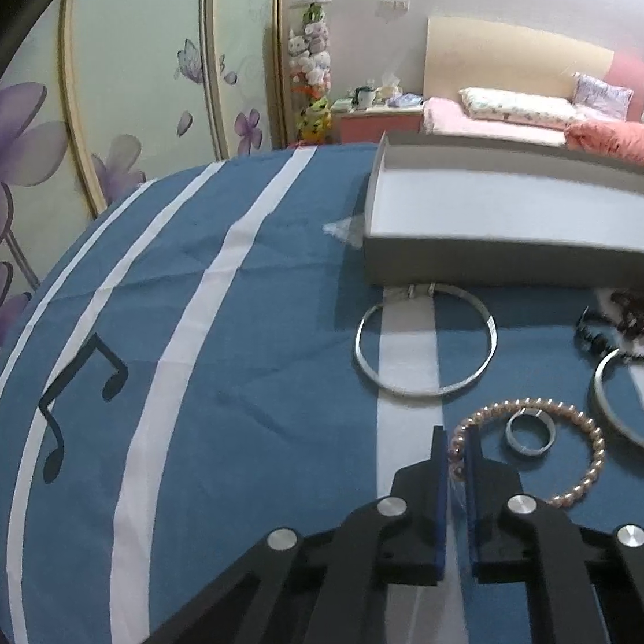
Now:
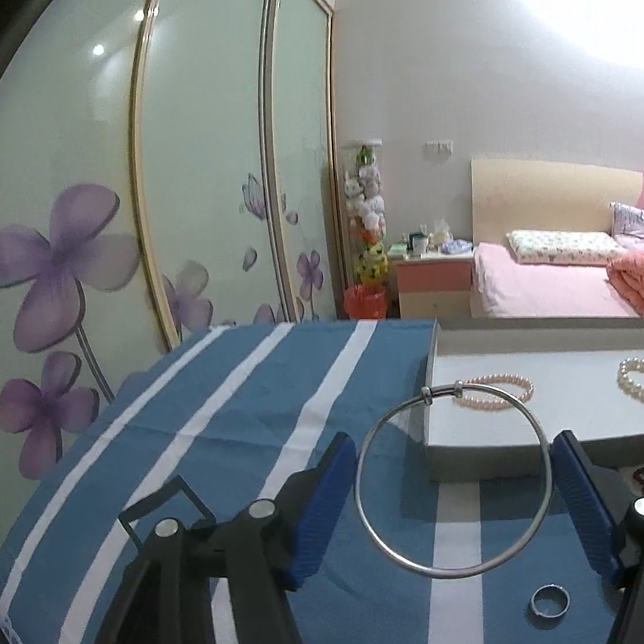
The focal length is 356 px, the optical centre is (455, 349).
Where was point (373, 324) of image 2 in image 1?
[312, 150]
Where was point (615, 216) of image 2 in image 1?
[579, 87]
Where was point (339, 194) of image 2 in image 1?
[282, 55]
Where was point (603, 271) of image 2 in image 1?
[560, 134]
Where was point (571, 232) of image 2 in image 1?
[530, 95]
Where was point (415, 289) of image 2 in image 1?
[358, 140]
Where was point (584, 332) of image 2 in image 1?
[547, 160]
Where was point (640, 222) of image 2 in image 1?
[604, 96]
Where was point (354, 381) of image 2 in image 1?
[288, 198]
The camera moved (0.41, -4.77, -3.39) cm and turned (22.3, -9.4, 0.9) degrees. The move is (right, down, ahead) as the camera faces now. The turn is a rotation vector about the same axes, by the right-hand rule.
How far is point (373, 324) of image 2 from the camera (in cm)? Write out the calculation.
Same point in image 1: (312, 150)
Lens distortion: too large to triangulate
Depth: about 48.0 cm
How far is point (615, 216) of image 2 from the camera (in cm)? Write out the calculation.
Same point in image 1: (579, 87)
Lens distortion: too large to triangulate
Depth: about 204.0 cm
